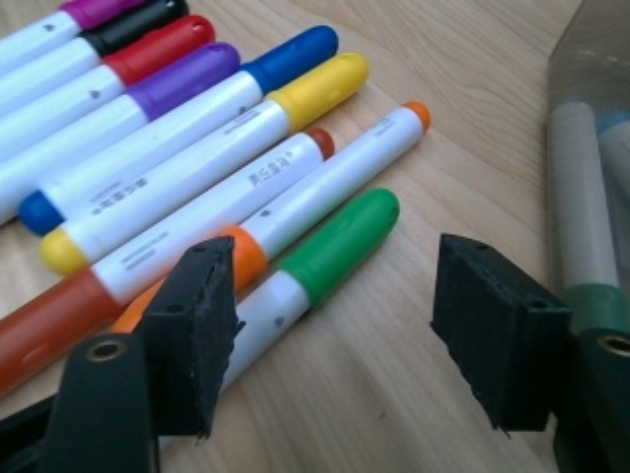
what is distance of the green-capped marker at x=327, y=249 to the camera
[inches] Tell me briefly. The green-capped marker at x=327, y=249 sits 5.0 in from the camera.
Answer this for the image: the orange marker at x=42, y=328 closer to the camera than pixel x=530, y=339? No
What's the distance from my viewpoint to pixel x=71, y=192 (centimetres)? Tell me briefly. The distance between the lens and pixel x=71, y=192 is 12.6 cm.
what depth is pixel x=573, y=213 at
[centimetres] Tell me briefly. Pixel x=573, y=213 lies at roughly 14.9 cm from the camera.
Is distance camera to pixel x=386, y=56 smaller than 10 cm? No
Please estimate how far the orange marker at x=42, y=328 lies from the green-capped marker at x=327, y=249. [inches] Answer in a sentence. In the real scene, the orange marker at x=42, y=328 and the green-capped marker at x=327, y=249 are separated by 3.1 in, point to point.
